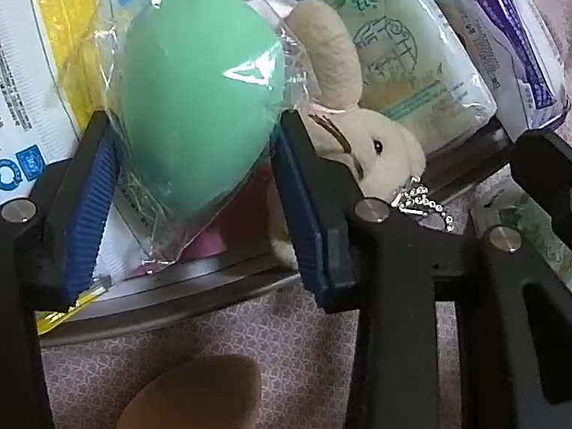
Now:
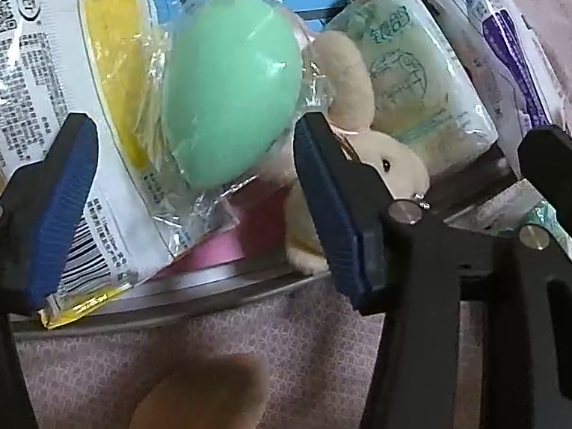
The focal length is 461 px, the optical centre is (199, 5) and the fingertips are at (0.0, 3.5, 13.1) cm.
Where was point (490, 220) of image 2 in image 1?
[489, 196]
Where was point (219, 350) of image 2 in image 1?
[205, 351]
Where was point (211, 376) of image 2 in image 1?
[199, 378]
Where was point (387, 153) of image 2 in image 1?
[377, 133]
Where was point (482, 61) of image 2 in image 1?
[476, 27]
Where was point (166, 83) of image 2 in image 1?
[128, 64]
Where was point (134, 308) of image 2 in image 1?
[113, 311]
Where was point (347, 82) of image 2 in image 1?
[330, 55]
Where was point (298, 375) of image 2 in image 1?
[293, 371]
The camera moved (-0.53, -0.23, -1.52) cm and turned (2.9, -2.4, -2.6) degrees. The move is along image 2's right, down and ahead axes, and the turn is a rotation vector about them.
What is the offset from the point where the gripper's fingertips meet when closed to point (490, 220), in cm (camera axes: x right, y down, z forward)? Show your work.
Same point in image 1: (489, 196)
Lens distortion: too large to triangulate
Depth by eye ≈ 17.5 cm
Right of the camera ≈ 14.3 cm
Down from the camera ≈ 10.6 cm
Offset = (right, down, depth) − fingertips = (14.3, 10.6, 17.5) − (0.0, 3.5, 13.1) = (14.3, 7.1, 4.4) cm
Would closing now pinch that exact spot? no
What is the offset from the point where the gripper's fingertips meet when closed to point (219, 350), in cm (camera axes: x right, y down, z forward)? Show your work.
Same point in image 1: (205, 351)
Lens distortion: too large to triangulate
Depth by eye ≈ 13.3 cm
Right of the camera ≈ 0.7 cm
Down from the camera ≈ 12.6 cm
Offset = (right, down, depth) − fingertips = (0.7, 12.6, 13.3) − (0.0, 3.5, 13.1) = (0.7, 9.1, 0.2) cm
Would closing now pinch that exact spot? no
